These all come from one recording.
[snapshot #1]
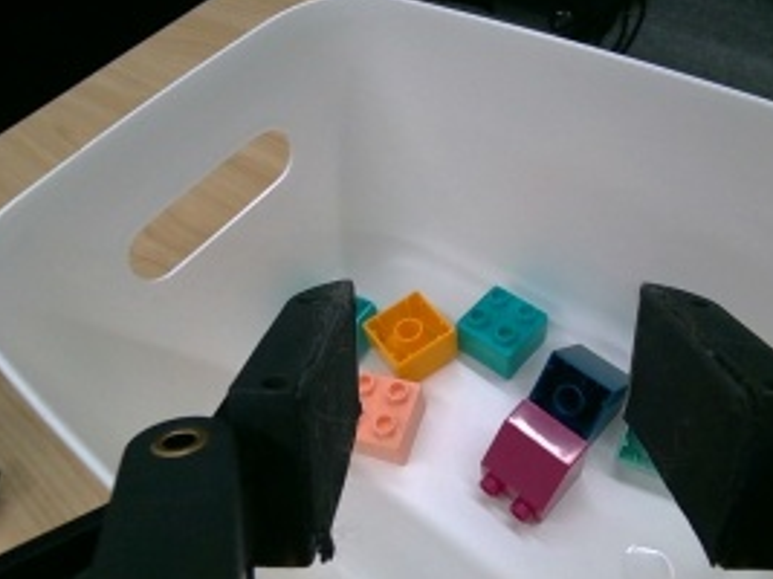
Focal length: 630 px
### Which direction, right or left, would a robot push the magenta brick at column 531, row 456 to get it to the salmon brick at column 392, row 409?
left

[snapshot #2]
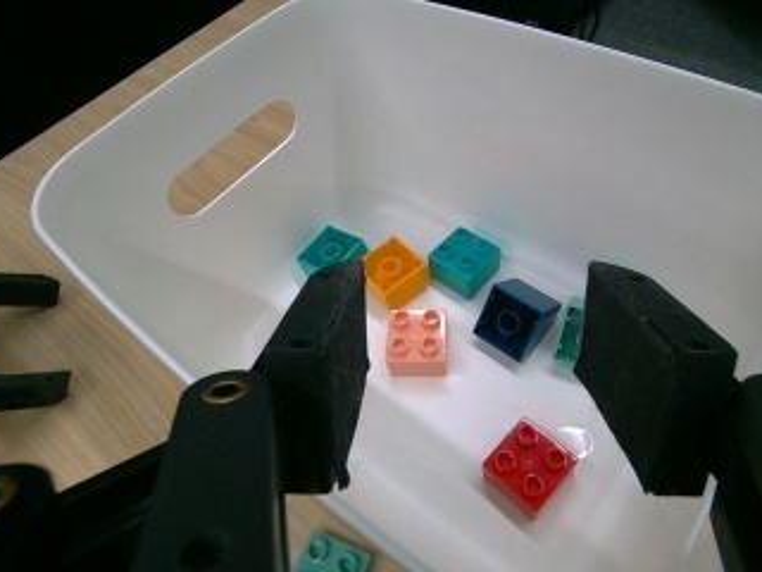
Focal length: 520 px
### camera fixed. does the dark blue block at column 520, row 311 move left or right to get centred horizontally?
left

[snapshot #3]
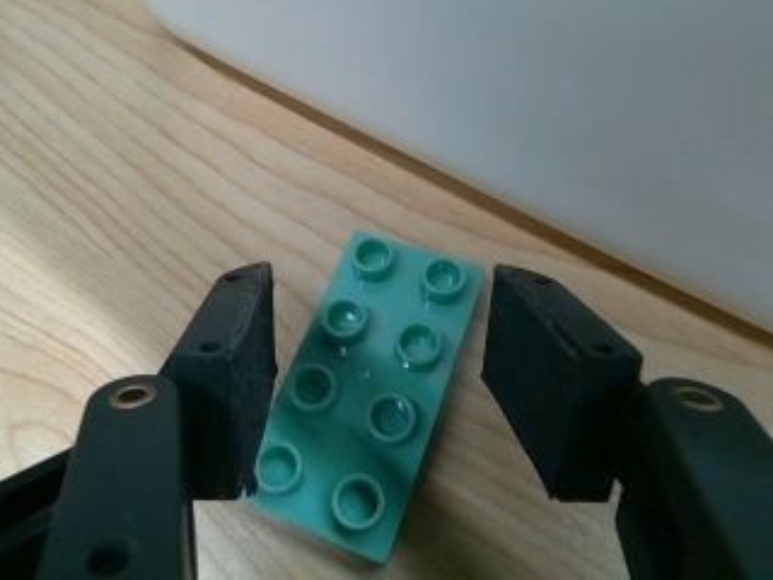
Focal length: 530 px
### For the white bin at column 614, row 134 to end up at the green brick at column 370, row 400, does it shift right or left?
left

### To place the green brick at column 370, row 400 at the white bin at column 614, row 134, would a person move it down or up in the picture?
up

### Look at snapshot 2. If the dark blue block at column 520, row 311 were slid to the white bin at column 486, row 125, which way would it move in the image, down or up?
up

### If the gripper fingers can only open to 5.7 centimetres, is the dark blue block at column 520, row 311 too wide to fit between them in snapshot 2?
no

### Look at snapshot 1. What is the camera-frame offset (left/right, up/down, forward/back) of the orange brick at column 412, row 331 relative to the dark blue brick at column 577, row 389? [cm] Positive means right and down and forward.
[-7.1, -2.3, 3.3]

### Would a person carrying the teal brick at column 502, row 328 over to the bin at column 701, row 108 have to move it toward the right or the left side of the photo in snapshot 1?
right

